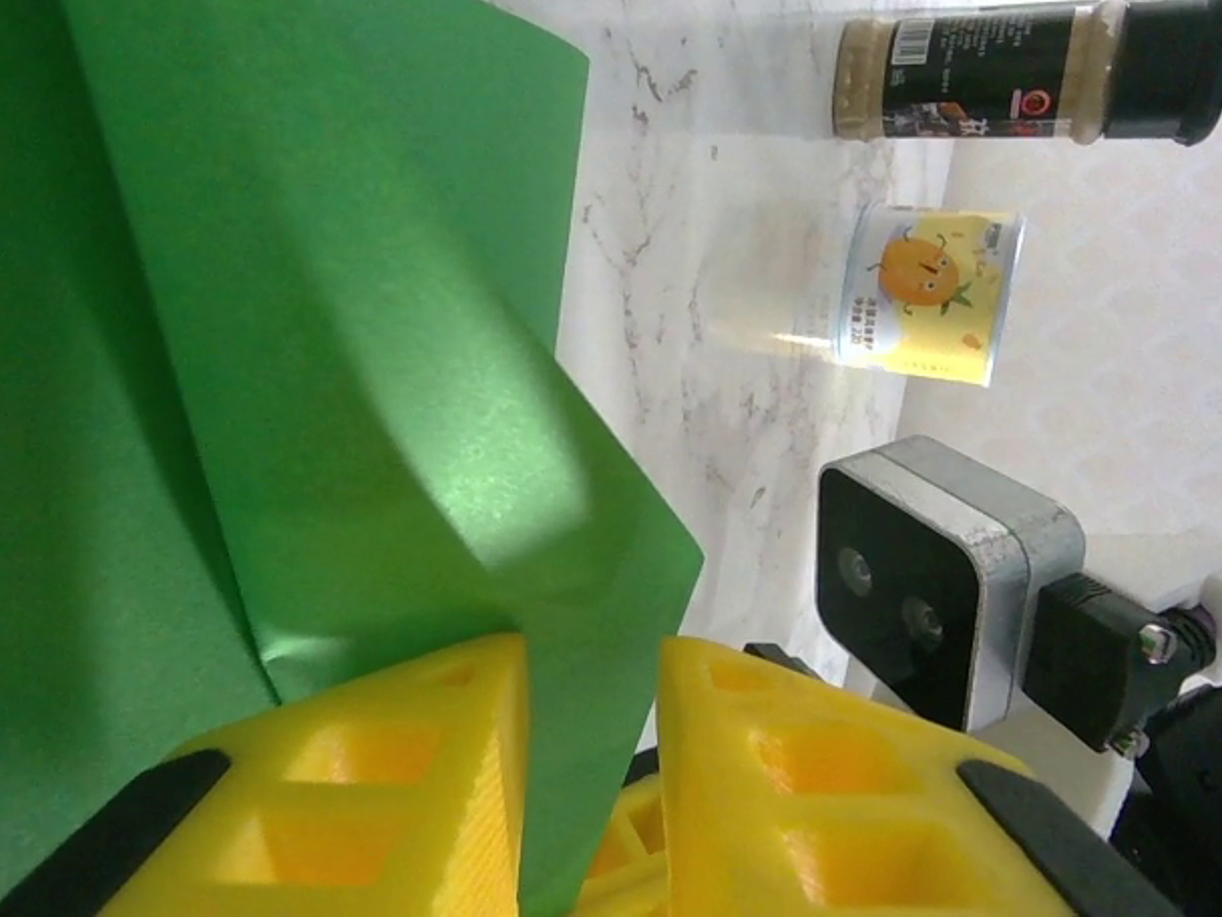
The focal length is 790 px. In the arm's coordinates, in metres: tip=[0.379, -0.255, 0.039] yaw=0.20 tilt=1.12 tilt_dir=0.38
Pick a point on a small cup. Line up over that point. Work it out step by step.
Small cup: at (931, 294)
Going straight down, the gripper lands at: (551, 662)
Error right in the image ≈ 0.274 m
Error up in the image ≈ 0.004 m
Image right, in the arm's axes = (cos(yaw), sin(yaw)) = (cos(0.20), sin(0.20)) = (0.980, 0.199)
Image up, in the arm's axes = (-sin(yaw), cos(yaw)) = (-0.199, 0.980)
Move = error right * image right + error up * image up = 0.274 * (0.980, 0.199) + 0.004 * (-0.199, 0.980) = (0.268, 0.058) m
Target = tip + move = (0.379, -0.255) + (0.268, 0.058) = (0.647, -0.197) m
Length of the move = sqrt(0.268^2 + 0.058^2) = 0.274 m
Lined up already (within 0.02 m)? 0.274 >= 0.02, so no
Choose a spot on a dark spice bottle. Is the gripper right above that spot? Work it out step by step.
Dark spice bottle: at (1032, 69)
Going straight down, the gripper lands at: (551, 662)
Error right in the image ≈ 0.213 m
Error up in the image ≈ 0.082 m
Image right, in the arm's axes = (cos(yaw), sin(yaw)) = (cos(0.20), sin(0.20)) = (0.980, 0.199)
Image up, in the arm's axes = (-sin(yaw), cos(yaw)) = (-0.199, 0.980)
Move = error right * image right + error up * image up = 0.213 * (0.980, 0.199) + 0.082 * (-0.199, 0.980) = (0.192, 0.123) m
Target = tip + move = (0.379, -0.255) + (0.192, 0.123) = (0.571, -0.132) m
Length of the move = sqrt(0.192^2 + 0.123^2) = 0.228 m
Lined up (within 0.02 m)? 0.228 >= 0.02, so no
